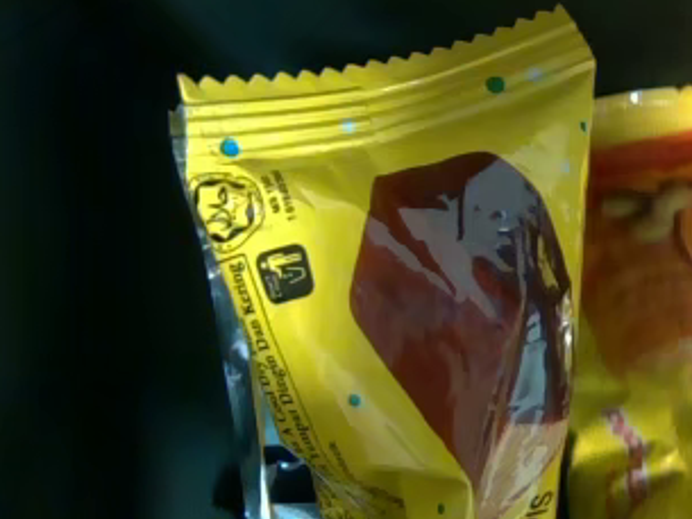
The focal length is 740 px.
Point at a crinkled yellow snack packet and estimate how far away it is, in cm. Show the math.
Pixel: (386, 175)
Opposite edges: (232, 297), (572, 318)
Span in pixels = √((572 − 232)² + (318 − 297)²) = 341 px
Actual span ≈ 3.8 cm
Depth = focal length × actual span ÷ span in pixels = 740 × 3.8 ÷ 341 = 8.2 cm
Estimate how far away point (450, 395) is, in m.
0.077
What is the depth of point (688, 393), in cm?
12.5
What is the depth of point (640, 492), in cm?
12.6
